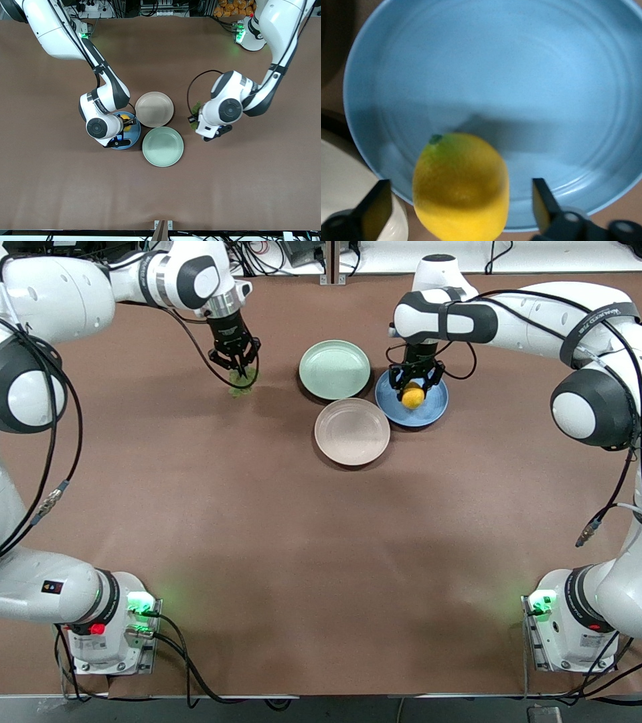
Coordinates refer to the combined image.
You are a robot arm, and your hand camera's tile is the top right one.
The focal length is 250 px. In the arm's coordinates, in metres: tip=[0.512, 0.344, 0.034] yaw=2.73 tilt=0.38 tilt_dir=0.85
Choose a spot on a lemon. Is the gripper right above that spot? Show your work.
Lemon: pixel (461, 188)
Where the gripper would land: (462, 182)
Offset right in the picture ~ 0.001 m
Offset up in the picture ~ 0.012 m, ignoring height (the point only appears below the landing spot because of the viewpoint)
Picture right, in the arm's axes = (cos(yaw), sin(yaw)) = (cos(2.73), sin(2.73)) = (-0.916, 0.400)
Picture up, in the arm's axes = (-sin(yaw), cos(yaw)) = (-0.400, -0.916)
Move = offset right * picture right + offset up * picture up = 0.001 * (-0.916, 0.400) + 0.012 * (-0.400, -0.916) = (-0.006, -0.011) m
Goal = tip + move = (0.512, 0.344) + (-0.006, -0.011) = (0.506, 0.333) m
Length of the move = sqrt((-0.006)**2 + (-0.011)**2) = 0.013 m
Lined up (within 0.02 m)? 0.013 < 0.02, so yes
